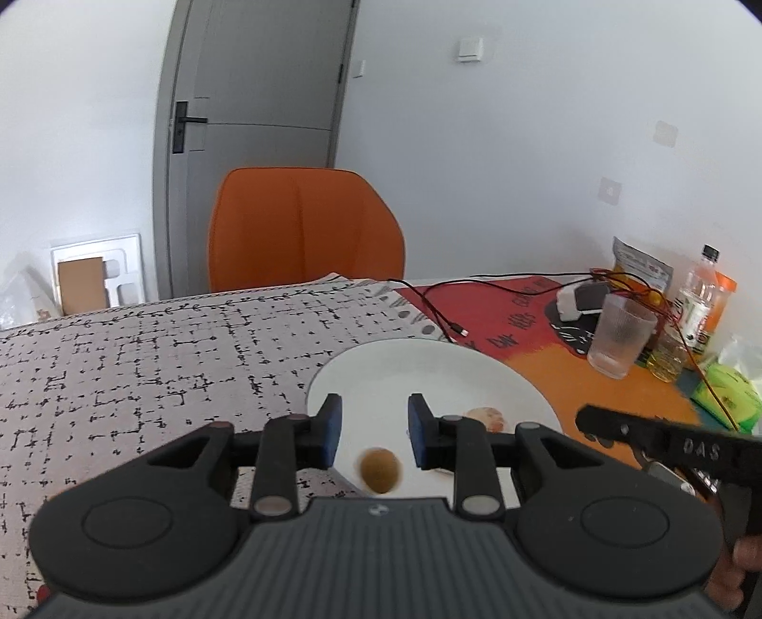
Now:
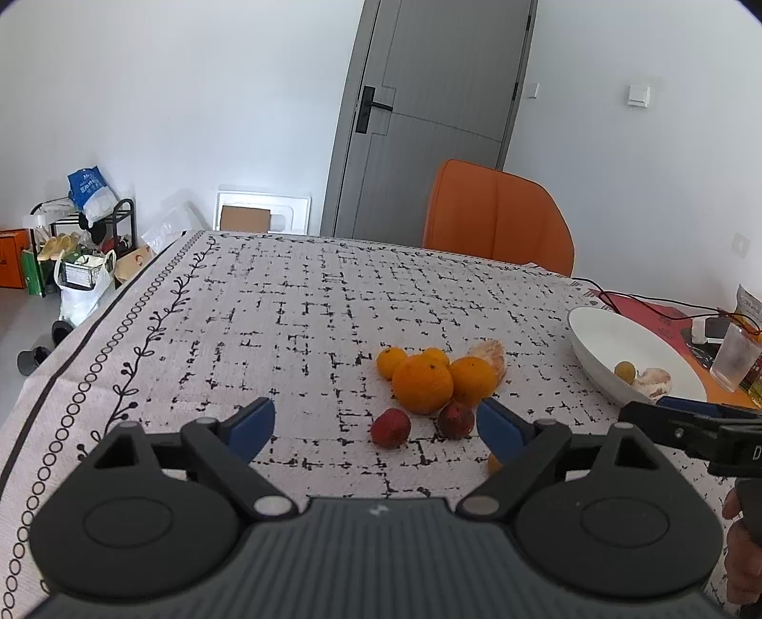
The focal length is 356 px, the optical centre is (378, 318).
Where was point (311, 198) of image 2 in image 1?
[139, 235]
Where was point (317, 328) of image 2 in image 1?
[18, 468]
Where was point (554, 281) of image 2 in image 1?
[350, 296]
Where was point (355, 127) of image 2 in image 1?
[171, 148]
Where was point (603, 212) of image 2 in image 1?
[442, 183]
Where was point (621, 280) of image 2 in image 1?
[473, 254]
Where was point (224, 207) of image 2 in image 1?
[59, 265]
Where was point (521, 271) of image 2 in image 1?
[305, 293]
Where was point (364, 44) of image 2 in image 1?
[173, 56]
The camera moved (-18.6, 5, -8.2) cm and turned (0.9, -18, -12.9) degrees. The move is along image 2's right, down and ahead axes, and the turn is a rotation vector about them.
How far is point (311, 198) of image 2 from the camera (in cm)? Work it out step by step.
Match in image 1: (139, 235)
Lens distortion: too large to triangulate
Depth by eye ≈ 162.7 cm
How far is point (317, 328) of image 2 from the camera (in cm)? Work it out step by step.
Match in image 1: (18, 468)
Lens distortion: too large to triangulate
Depth by eye ≈ 30.3 cm
